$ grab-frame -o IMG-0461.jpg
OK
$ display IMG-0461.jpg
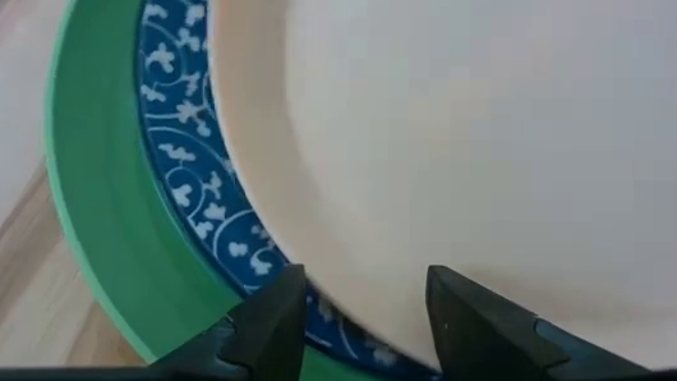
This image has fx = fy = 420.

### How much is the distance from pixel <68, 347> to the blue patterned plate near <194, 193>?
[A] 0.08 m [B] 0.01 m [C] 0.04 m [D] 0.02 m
A

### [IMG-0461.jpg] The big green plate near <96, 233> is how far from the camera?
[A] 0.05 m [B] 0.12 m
B

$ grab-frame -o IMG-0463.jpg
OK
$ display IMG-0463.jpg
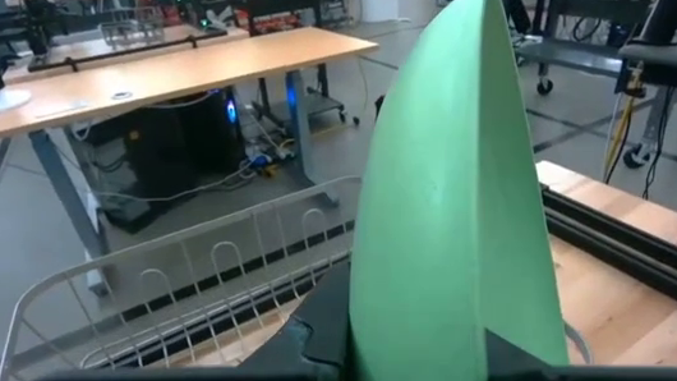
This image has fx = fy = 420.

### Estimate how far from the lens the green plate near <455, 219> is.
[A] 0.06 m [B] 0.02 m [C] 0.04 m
A

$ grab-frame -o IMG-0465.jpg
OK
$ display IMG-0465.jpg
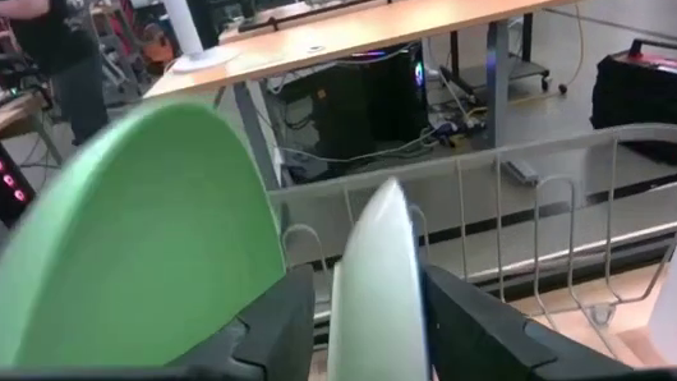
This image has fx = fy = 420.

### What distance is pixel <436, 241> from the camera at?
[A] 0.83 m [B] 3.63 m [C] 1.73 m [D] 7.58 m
C

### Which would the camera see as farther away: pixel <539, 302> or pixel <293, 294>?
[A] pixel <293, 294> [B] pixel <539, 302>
B

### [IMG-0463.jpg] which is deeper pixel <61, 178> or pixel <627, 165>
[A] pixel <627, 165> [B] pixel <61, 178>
A

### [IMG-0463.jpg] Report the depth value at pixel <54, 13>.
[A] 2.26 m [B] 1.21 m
A

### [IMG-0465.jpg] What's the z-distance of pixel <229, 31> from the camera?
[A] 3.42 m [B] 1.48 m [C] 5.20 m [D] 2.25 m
D

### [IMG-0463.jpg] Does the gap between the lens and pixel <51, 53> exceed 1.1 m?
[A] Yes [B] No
A

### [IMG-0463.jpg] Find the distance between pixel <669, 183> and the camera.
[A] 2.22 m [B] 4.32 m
A

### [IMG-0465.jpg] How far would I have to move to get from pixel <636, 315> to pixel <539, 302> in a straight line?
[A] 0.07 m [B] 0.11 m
A

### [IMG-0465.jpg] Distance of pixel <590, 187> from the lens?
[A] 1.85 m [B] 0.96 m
A

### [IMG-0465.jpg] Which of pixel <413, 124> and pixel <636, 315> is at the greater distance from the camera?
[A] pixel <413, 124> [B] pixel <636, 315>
A

